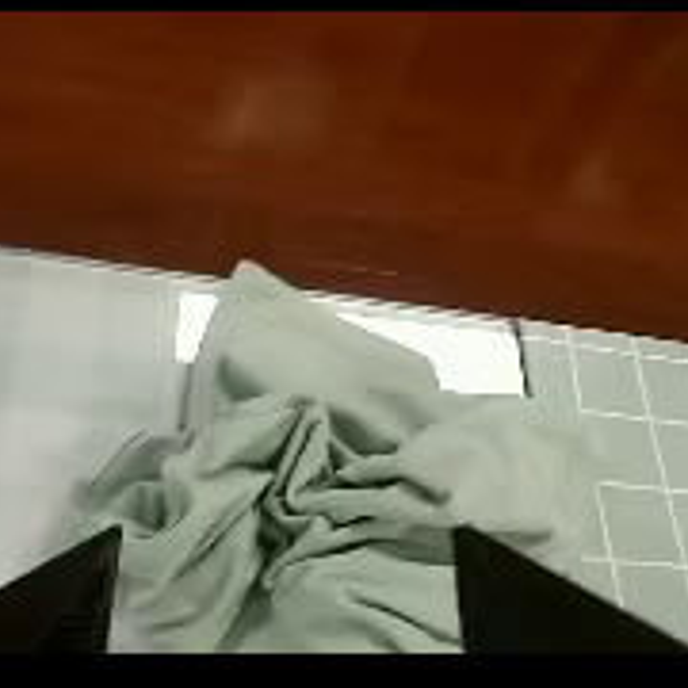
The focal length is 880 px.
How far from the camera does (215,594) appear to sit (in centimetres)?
42.4

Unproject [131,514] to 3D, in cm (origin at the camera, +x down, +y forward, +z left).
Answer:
(8.6, 43.1, 10.7)

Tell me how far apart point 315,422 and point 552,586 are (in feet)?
1.059

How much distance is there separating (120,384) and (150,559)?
0.109 metres

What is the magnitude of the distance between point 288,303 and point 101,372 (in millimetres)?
123

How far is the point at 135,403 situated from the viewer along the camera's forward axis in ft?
1.550

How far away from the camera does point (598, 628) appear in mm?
142

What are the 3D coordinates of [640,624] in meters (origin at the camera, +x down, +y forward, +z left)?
(0.046, 0.145, -0.048)

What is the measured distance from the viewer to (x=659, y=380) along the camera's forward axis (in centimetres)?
60.7

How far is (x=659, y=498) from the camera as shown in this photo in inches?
21.81

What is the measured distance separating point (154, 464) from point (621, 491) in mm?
286

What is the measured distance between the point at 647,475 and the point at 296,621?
0.841 feet

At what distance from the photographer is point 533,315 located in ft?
1.970

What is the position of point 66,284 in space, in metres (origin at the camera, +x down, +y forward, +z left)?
(-0.034, 0.498, 0.160)

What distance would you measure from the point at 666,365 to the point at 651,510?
11.6 centimetres

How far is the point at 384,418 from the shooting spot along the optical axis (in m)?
0.509

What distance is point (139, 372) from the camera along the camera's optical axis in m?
0.483

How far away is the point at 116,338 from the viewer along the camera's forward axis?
1.608 ft
